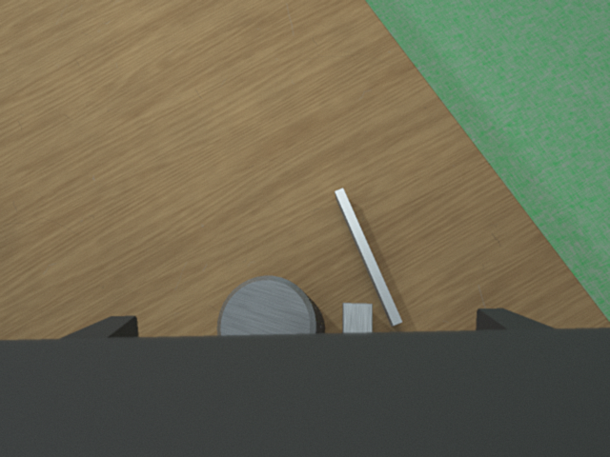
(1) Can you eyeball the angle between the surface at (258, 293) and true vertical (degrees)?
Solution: Approx. 90 degrees.
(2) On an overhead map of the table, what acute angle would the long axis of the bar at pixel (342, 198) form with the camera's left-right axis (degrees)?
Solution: Approx. 69 degrees.
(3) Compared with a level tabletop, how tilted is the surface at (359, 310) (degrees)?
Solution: Approx. 0 degrees.
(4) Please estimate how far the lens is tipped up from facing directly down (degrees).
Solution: Approx. 16 degrees.
